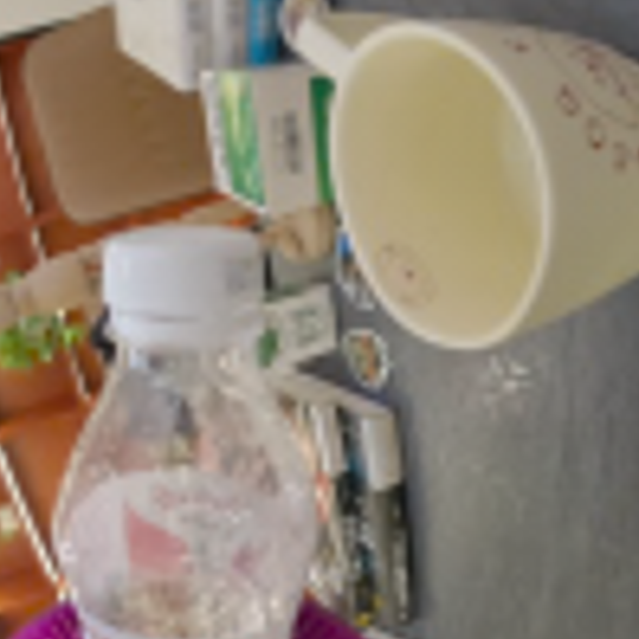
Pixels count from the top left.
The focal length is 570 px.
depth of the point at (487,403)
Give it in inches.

12.6 inches

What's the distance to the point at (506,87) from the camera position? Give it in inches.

4.3 inches

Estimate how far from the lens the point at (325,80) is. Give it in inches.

12.2 inches

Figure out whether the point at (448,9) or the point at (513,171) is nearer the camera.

The point at (513,171)

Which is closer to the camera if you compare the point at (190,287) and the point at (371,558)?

The point at (190,287)

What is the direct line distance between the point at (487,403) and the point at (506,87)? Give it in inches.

9.4 inches

